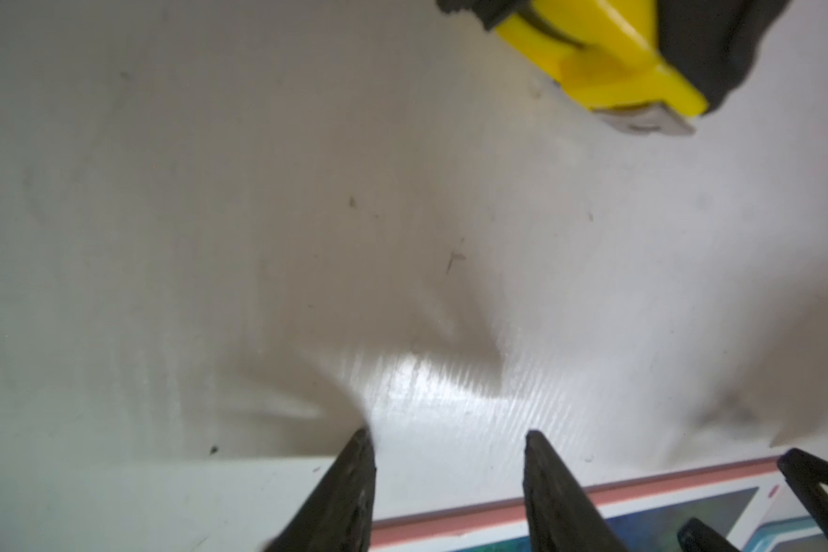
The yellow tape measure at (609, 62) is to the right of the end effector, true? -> yes
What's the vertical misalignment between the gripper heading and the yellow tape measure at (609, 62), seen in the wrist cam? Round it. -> up: 9cm
